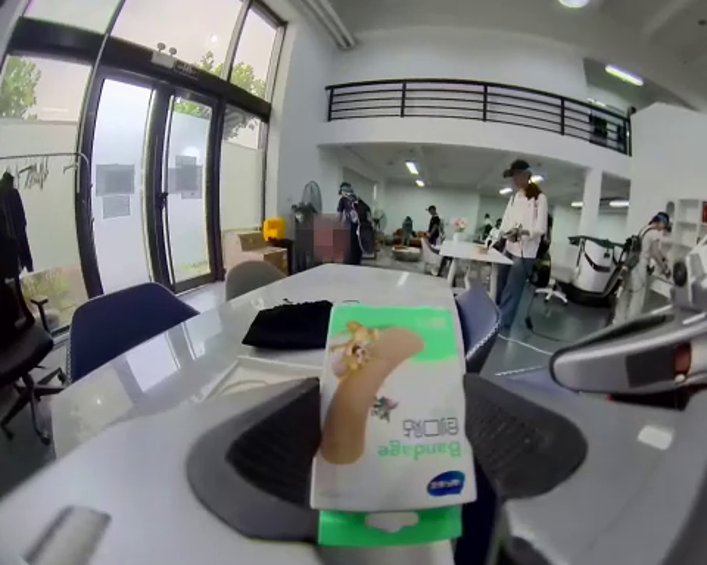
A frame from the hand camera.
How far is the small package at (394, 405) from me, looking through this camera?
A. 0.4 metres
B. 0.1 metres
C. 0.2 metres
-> B.
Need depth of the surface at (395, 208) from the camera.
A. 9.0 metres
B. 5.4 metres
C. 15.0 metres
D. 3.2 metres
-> B.
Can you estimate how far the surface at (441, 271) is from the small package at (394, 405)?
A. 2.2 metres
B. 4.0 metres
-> A.
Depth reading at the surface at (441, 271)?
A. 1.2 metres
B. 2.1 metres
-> B.
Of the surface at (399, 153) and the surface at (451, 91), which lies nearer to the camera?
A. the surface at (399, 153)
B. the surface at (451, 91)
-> B.
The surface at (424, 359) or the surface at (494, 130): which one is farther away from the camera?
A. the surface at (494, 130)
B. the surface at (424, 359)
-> A.
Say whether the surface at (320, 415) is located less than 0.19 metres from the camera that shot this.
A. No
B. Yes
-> B.
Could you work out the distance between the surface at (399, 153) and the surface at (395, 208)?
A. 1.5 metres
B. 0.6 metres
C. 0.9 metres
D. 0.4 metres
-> A.
